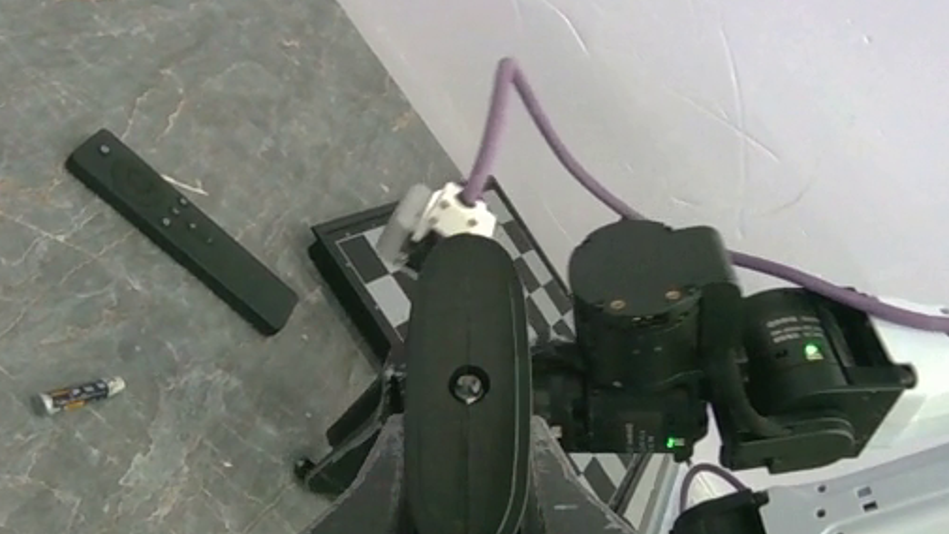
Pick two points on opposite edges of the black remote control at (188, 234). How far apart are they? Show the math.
Physical span ≈ 14.9 cm
Opposite edges: (81, 144), (287, 317)
Span in the image = √((287 - 81)² + (317 - 144)²) = 269 px
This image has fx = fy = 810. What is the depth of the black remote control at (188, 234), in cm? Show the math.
Distance from the camera = focal length × physical span / span in the image = 810 × 14.9 / 269 = 44.9 cm
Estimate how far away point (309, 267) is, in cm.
55.9
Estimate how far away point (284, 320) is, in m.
0.499
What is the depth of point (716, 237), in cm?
33.8
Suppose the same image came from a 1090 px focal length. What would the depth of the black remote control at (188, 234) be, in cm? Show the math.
Distance from the camera = focal length × physical span / span in the image = 1090 × 14.9 / 269 = 60.4 cm
